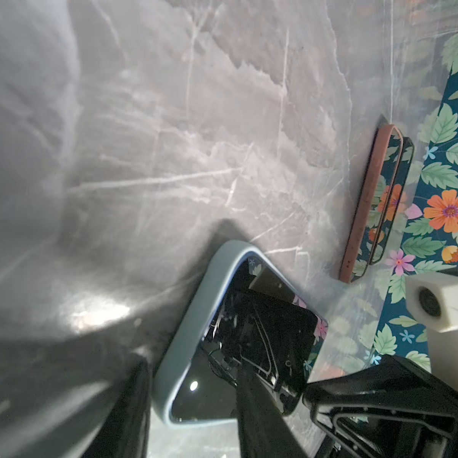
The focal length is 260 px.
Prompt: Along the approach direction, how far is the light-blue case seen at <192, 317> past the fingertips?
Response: approx. 1.4 cm

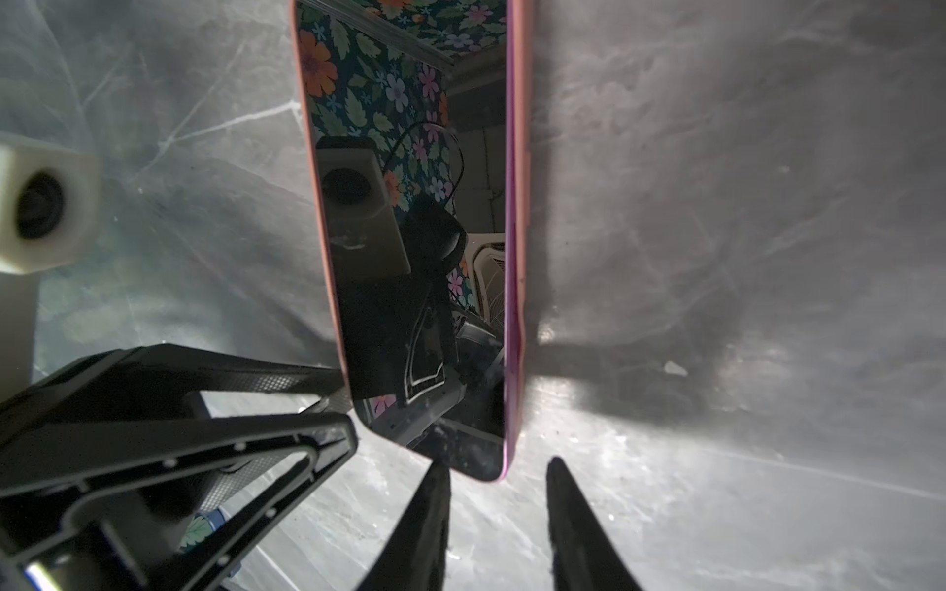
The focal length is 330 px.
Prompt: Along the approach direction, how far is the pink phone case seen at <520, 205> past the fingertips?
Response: approx. 2.9 cm

